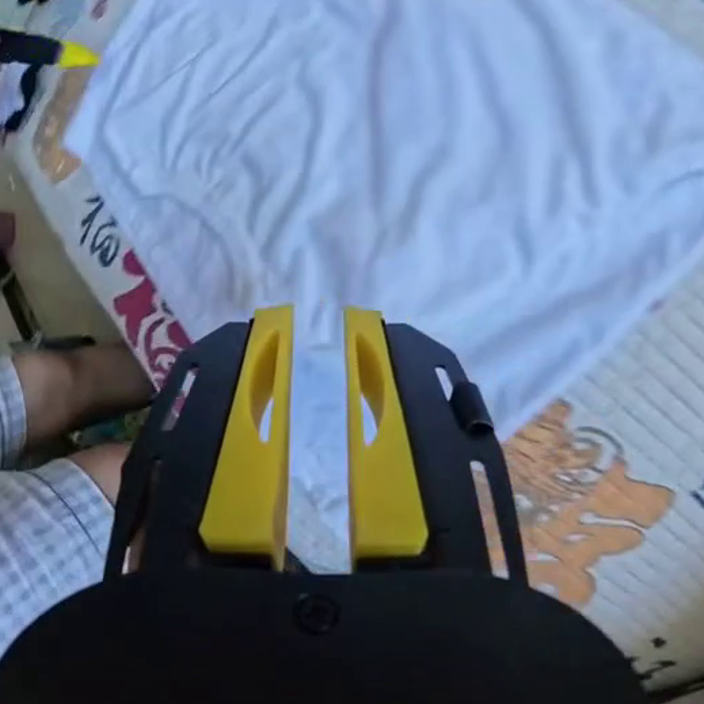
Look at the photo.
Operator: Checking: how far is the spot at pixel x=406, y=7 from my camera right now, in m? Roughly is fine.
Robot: Maybe 0.21m.
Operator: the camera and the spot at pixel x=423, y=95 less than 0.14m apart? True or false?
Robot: false
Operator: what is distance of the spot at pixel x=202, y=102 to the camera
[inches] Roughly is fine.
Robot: It's 11in away.
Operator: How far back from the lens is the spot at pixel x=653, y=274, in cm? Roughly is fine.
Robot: Roughly 19cm from the viewpoint.
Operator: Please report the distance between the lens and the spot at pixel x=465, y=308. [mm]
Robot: Around 237mm.
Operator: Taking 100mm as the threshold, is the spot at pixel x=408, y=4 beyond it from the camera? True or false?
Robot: true
